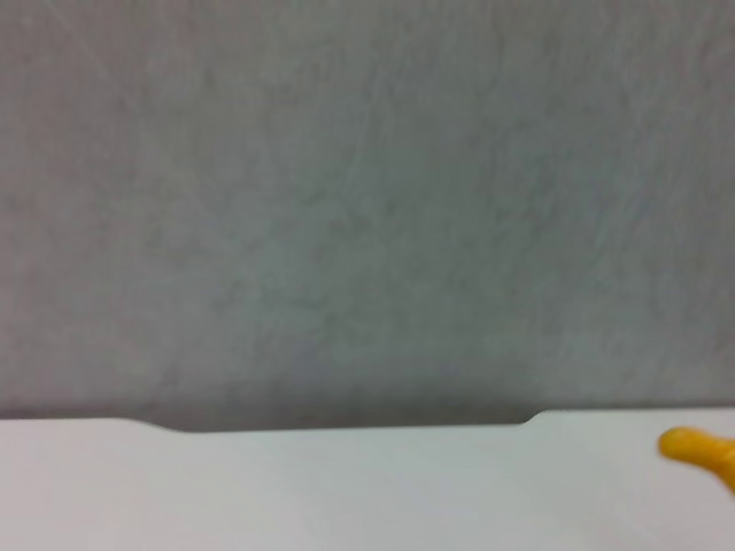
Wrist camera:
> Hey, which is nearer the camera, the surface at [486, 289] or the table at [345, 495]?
table at [345, 495]
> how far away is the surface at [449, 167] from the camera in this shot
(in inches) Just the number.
19.6
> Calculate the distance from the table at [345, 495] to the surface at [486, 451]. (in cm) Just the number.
13.5
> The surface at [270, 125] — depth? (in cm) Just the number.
43.9
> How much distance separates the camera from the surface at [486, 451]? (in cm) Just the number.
55.1
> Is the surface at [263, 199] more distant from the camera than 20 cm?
yes
